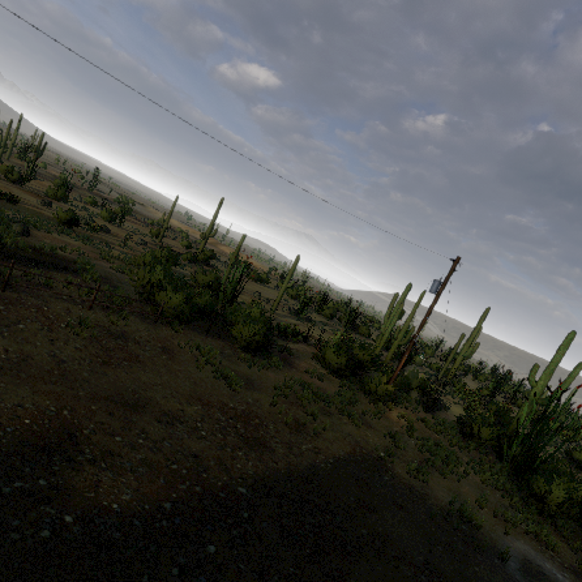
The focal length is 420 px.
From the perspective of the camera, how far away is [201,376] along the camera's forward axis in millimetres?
12812

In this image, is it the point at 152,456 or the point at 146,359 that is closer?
the point at 152,456

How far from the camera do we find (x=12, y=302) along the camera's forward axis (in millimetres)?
11377

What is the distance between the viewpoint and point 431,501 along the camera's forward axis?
11995 mm

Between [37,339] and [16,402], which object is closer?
[16,402]

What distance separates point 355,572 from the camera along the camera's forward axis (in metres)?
6.97

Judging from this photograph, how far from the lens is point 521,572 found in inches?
407

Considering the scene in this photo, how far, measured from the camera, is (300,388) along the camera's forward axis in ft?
55.5

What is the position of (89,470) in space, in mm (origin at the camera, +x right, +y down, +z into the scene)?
(-3129, 2802, 6184)

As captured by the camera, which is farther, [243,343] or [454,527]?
[243,343]

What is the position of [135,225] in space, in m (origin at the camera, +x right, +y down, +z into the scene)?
(-27.41, -11.22, 74.19)

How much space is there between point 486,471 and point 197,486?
565 inches

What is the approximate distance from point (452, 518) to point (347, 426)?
4735 mm

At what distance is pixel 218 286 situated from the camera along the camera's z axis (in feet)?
97.8

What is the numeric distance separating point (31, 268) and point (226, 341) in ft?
26.1

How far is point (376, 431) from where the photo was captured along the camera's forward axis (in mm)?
16364

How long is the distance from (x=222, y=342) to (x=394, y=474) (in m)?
8.60

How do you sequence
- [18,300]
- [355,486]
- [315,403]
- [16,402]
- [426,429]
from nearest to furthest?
[16,402] → [355,486] → [18,300] → [315,403] → [426,429]

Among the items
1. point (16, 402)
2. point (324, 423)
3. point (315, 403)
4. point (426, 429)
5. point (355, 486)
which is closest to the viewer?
point (16, 402)

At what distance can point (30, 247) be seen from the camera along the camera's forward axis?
2031 centimetres

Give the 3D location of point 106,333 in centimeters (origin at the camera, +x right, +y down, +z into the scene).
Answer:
(-562, 134, 1252)

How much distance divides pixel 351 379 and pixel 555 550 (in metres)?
10.8

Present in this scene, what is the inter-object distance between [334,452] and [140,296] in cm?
1022
